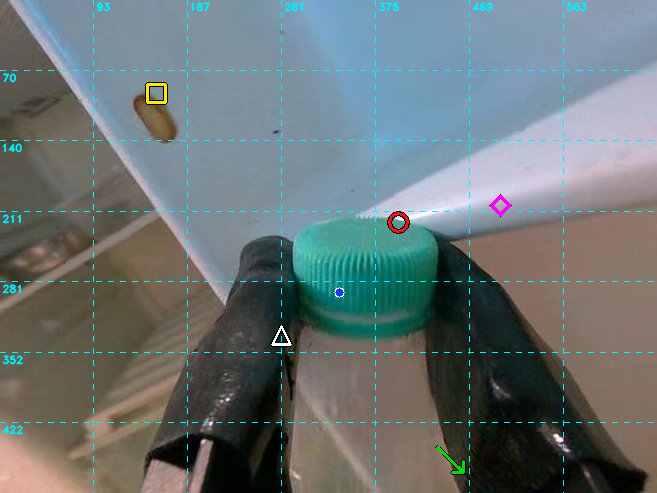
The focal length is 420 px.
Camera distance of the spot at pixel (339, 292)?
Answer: 7.6cm
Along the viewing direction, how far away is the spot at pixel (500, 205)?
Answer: 7.3cm
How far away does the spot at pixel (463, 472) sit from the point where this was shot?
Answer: 6.7cm
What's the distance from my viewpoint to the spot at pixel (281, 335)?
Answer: 6.3cm
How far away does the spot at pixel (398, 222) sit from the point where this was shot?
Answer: 8.6cm
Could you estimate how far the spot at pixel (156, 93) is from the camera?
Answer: 10.9cm
